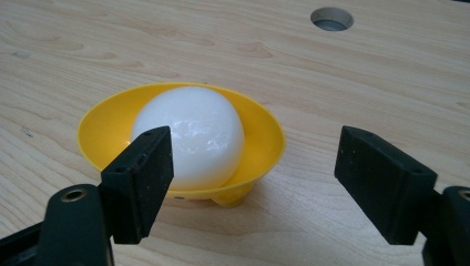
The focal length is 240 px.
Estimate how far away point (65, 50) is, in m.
0.281
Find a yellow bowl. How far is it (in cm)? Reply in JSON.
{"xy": [106, 123], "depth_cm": 16.1}
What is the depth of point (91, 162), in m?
0.134
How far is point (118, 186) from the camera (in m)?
0.065
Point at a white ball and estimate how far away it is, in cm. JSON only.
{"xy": [193, 109], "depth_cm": 14.0}
